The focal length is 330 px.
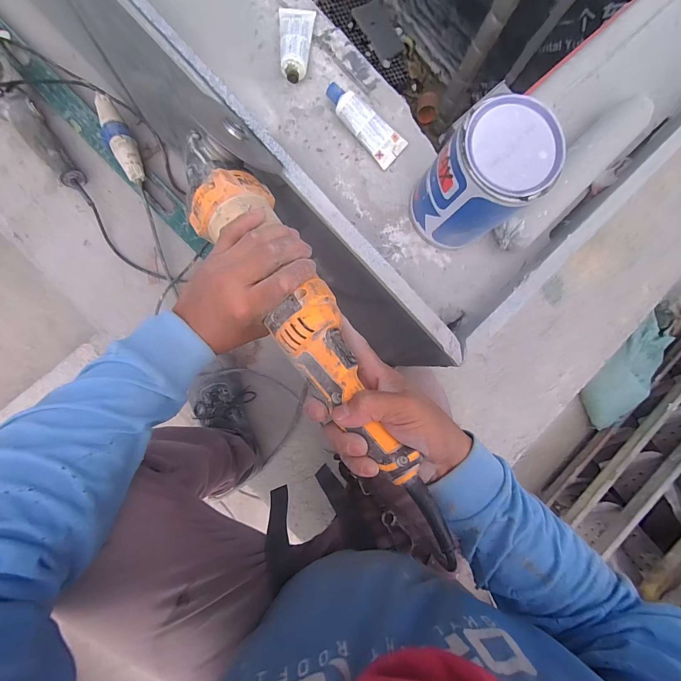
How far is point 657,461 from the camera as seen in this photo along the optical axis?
136.3 centimetres

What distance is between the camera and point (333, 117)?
1.337 ft

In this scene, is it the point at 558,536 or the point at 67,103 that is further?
the point at 67,103

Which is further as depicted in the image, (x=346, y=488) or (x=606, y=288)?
(x=606, y=288)

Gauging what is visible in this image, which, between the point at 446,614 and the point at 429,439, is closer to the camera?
the point at 429,439

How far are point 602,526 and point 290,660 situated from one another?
5.600 ft

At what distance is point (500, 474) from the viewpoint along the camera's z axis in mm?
270

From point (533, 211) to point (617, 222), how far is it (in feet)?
2.523

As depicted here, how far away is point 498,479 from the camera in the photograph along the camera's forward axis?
0.873 feet

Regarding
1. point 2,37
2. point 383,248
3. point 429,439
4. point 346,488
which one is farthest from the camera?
point 2,37

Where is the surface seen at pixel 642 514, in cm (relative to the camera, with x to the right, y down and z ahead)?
(120.3, 69.5, 129.7)

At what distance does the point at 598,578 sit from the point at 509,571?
7.1 centimetres

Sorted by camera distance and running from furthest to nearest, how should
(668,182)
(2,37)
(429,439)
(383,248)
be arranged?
(668,182) > (2,37) > (383,248) > (429,439)

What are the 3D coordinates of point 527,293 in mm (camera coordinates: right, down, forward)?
(213, -54, 370)

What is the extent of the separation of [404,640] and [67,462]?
0.269 m

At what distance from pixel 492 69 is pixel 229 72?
1.599 meters

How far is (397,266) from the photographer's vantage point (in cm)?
39.9

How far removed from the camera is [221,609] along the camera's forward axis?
0.336 m

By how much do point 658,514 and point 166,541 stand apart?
180.0 cm

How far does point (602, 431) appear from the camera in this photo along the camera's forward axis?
1.610 metres

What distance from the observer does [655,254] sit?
0.890 meters

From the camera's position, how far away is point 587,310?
887 mm

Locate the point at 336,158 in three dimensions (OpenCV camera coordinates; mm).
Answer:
(-5, -226, 405)
